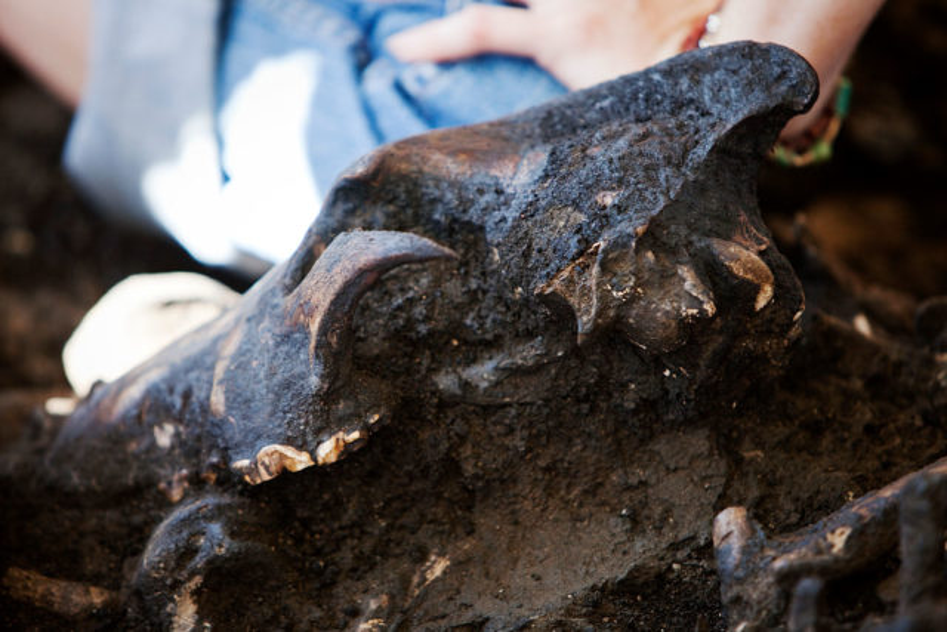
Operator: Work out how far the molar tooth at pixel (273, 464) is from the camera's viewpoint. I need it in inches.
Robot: 18.7
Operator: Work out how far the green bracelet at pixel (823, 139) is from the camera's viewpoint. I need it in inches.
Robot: 24.5
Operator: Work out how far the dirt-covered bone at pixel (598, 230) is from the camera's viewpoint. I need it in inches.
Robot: 17.9
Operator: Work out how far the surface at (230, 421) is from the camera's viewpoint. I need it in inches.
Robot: 19.2
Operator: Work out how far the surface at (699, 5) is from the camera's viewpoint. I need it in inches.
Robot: 20.8
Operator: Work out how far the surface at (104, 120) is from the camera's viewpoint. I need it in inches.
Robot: 31.3
